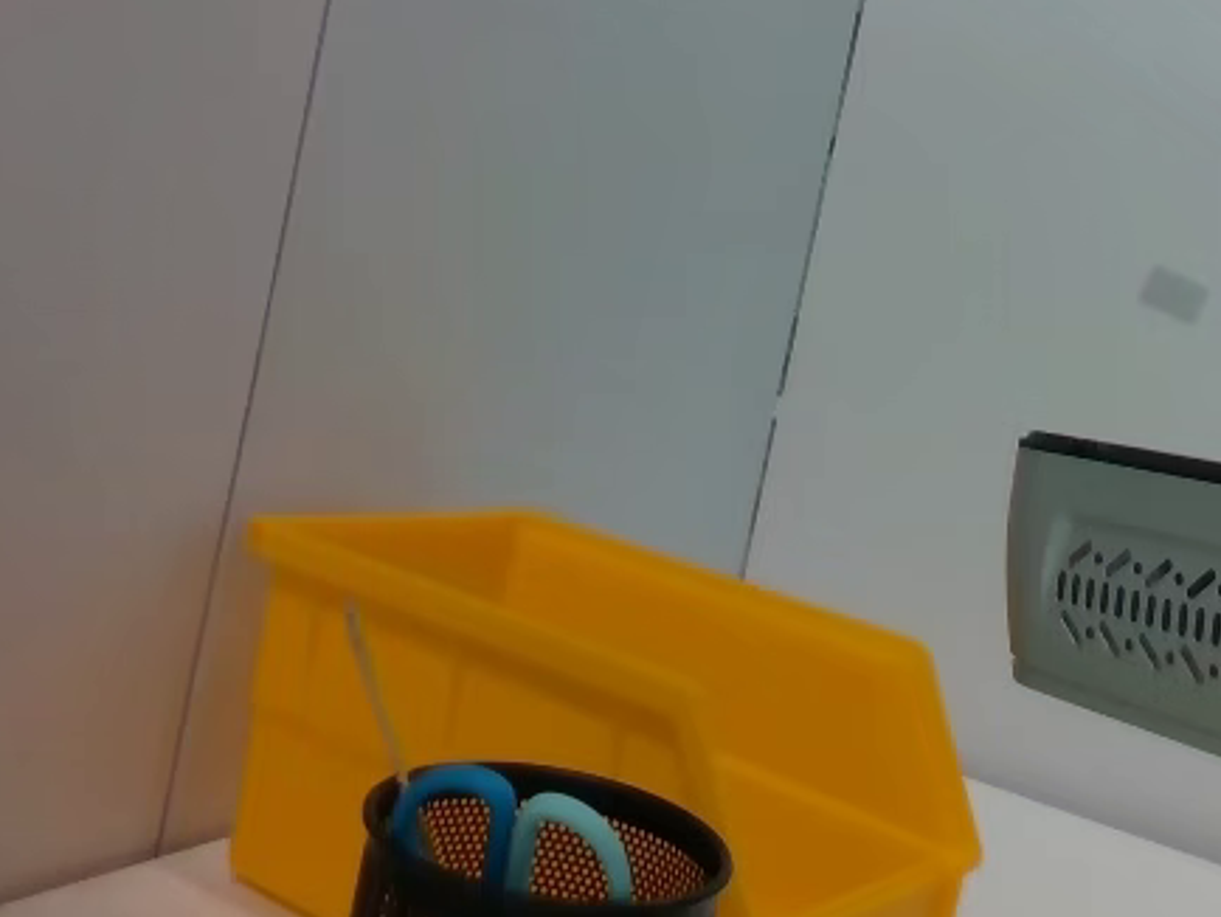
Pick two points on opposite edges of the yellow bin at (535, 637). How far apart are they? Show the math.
True size ≈ 23.4 cm
Edge pixels: (253, 703), (961, 778)
Apparent size = sqrt((961 - 253)^2 + (778 - 703)^2) = 712 px
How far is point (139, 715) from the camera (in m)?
0.570
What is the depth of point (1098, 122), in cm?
89.2
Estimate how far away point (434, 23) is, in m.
0.633
